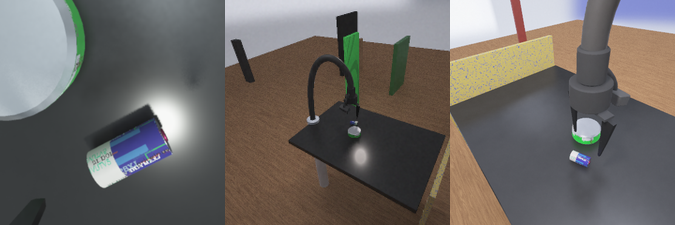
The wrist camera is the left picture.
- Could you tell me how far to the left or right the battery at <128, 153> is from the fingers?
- 0.7 centimetres to the left.
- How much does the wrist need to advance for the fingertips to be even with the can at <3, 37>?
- Approximately 4.0 centimetres.
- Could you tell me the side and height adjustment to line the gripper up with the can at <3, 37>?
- 6.9 centimetres to the left, then 6.4 centimetres up.
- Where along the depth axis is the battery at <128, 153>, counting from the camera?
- Approximately 15.5 centimetres.
